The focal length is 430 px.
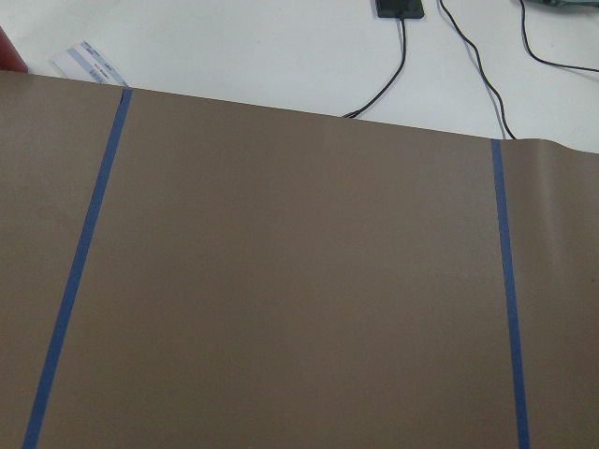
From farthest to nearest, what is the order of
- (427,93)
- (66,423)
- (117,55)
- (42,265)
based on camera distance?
(427,93) > (117,55) > (42,265) > (66,423)

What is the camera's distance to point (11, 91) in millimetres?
435

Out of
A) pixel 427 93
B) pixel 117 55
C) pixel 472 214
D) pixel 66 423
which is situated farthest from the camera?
pixel 427 93

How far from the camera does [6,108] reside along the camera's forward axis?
16.84 inches

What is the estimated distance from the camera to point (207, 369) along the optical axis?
365 mm

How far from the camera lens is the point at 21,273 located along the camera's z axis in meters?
0.375

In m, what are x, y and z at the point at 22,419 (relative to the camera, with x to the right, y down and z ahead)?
(-0.216, 0.151, 0.337)

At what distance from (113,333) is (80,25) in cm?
45.9

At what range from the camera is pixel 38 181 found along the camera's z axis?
406 mm

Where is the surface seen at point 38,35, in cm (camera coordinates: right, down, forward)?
(-35.2, -25.9, 58.4)

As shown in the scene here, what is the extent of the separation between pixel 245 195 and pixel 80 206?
5.98 inches

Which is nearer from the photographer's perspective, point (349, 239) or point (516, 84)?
point (349, 239)

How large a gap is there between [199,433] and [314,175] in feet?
0.840

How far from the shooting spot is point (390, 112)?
0.612 metres

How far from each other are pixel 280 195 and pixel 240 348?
15.1 centimetres

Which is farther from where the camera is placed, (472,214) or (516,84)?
(516,84)

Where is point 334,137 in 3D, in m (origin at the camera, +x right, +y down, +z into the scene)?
(0.037, -0.095, 0.461)

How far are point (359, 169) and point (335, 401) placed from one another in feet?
0.740

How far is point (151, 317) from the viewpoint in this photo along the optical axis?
0.375m

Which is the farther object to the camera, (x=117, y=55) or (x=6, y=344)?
(x=117, y=55)

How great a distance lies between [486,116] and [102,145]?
514mm

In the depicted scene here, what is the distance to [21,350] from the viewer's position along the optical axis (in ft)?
1.160

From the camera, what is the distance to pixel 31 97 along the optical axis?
43.5 centimetres
